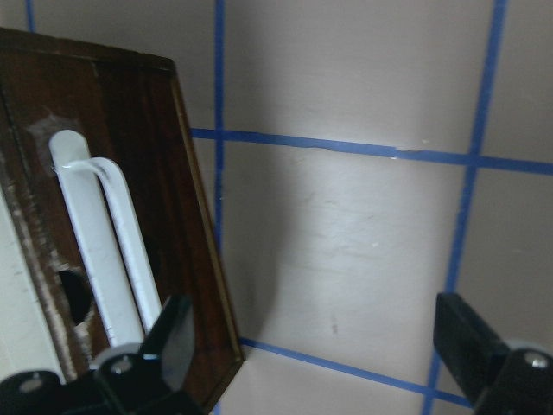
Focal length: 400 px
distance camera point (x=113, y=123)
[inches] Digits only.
12.5
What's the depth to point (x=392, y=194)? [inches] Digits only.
14.5
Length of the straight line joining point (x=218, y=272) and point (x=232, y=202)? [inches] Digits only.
3.1
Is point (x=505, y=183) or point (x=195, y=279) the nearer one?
point (x=505, y=183)
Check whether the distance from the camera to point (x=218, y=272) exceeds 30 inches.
no
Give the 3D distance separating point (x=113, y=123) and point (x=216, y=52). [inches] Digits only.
5.1
